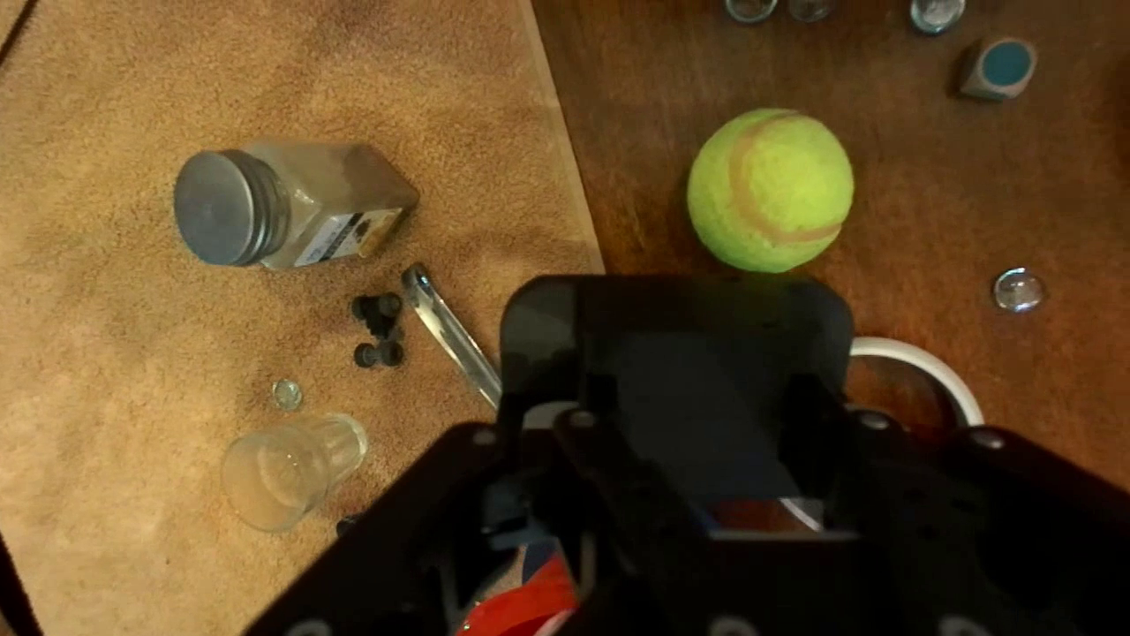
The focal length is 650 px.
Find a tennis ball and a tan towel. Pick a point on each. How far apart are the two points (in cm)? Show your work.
Tennis ball: at (771, 184), depth ~ 23.8 cm
Tan towel: at (151, 338), depth ~ 39.9 cm
Gap across the image ~ 33.7 cm
Depth gap = 39.9 - 23.8 = 16.1 cm
Distance = sqrt(gap across the image**2 + depth gap**2) = sqrt(33.7**2 + 16.1**2) = 37.3 cm
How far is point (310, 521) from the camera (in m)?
0.395
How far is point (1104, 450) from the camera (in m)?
0.281
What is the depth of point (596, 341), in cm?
15.2
